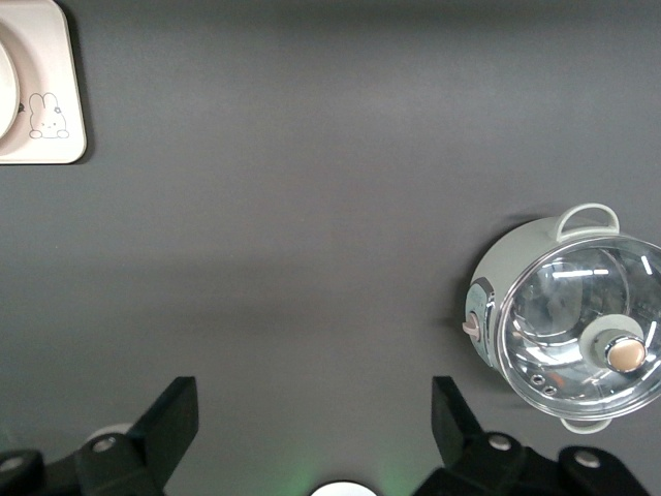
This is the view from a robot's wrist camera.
Please report the distance between the lens and the pot at (568, 321).
Answer: 57.9 cm
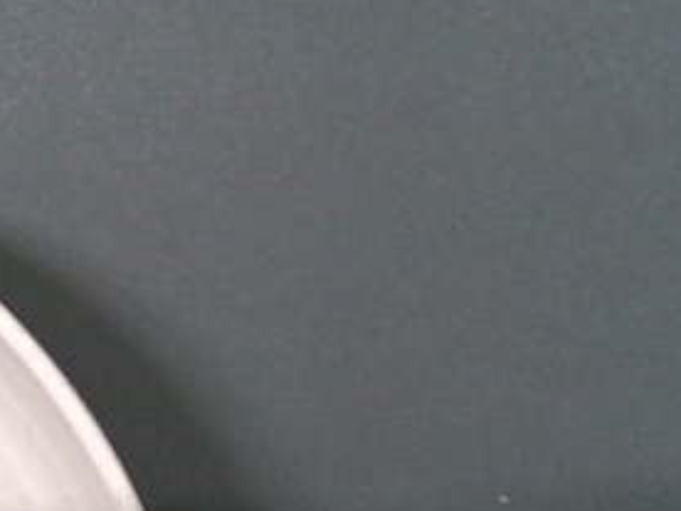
Please report the distance between the lens and the spot at pixel (511, 161).
Answer: 16.1 cm
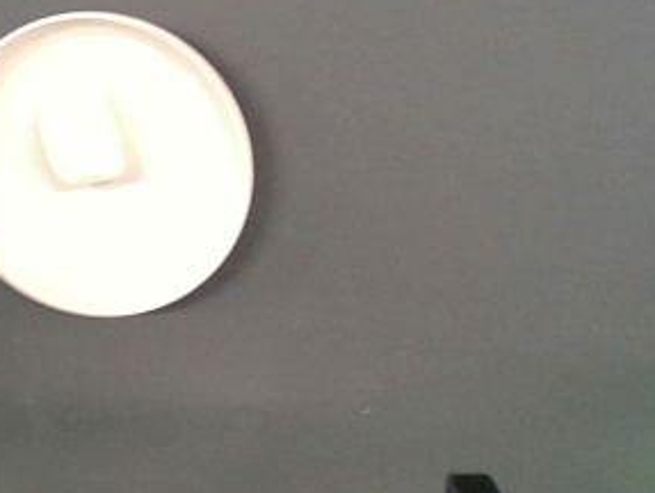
Please report the distance between the lens and the plate at (179, 238).
Answer: 56.3 cm
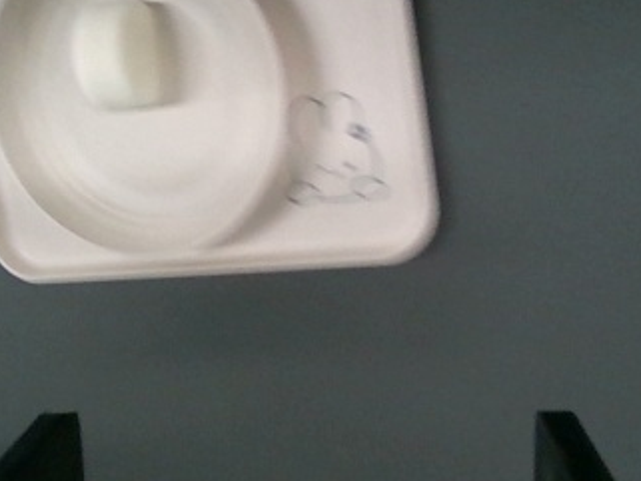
Please report the distance between the lens and the bun at (124, 56).
Answer: 45.4 cm
